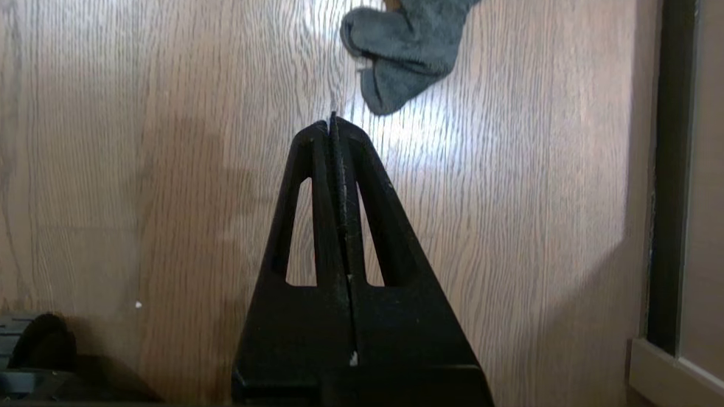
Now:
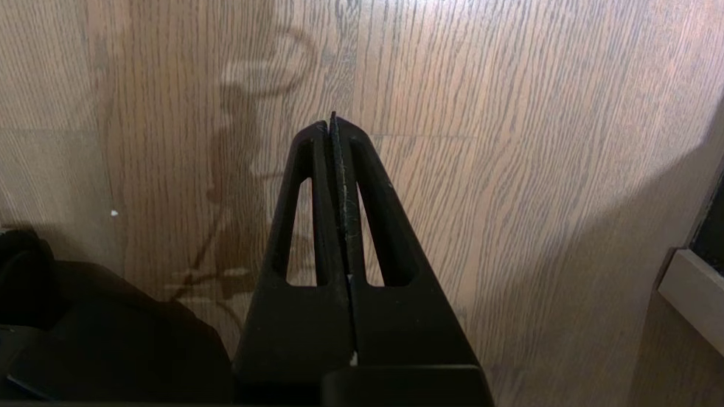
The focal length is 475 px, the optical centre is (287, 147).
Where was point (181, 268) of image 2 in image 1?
[191, 361]
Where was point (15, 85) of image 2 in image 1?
[77, 191]
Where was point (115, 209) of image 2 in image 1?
[140, 300]
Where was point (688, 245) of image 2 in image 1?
[641, 335]
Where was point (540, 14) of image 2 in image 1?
[474, 137]
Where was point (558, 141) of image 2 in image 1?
[507, 237]
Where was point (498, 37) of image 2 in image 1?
[446, 155]
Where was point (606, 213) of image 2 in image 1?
[562, 304]
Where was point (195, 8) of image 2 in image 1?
[222, 134]
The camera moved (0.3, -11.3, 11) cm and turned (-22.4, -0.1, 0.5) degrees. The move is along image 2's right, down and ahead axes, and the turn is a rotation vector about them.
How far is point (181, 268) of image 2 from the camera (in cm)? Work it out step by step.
Same point in image 1: (191, 361)
Lens distortion: small
Without the rotation = (191, 361) rotated by (22.4, 0.1, -0.5) degrees = (201, 163)
Parallax in y = 163 - 268 = -105 px
Pixels from centre = 163 - 147 = 16 px
Depth = (focal length * move down - pixels from centre * move ahead) / parallax = (475 * (-11.3) - 16 * 11) / (-105) = (-5367.5 - 176) / (-105) = -5543.5 / (-105) = 52.8 cm
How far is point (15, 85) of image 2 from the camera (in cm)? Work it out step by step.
Same point in image 1: (77, 191)
Lens distortion: small
Without the rotation = (77, 191) rotated by (22.4, 0.1, -0.5) degrees = (69, 3)
Parallax in y = 3 - 85 = -82 px
Pixels from centre = 3 - 147 = -144 px
Depth = (focal length * move down - pixels from centre * move ahead) / parallax = (475 * (-11.3) - (-144) * 11) / (-82) = (-5367.5 - (-1584)) / (-82) = -3783.5 / (-82) = 46.1 cm
